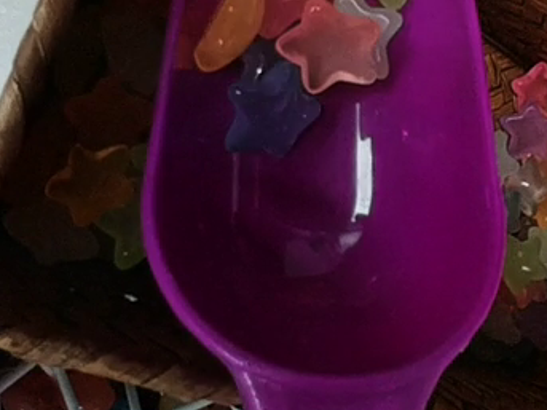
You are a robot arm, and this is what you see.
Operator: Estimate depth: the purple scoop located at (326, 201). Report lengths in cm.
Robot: 10.5 cm.
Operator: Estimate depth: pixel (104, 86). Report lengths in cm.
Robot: 11.9 cm.
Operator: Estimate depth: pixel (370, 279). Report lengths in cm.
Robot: 9.3 cm.
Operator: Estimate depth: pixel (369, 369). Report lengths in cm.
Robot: 6.5 cm.
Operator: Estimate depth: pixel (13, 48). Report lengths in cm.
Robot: 13.5 cm.
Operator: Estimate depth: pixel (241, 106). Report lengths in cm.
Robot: 10.0 cm.
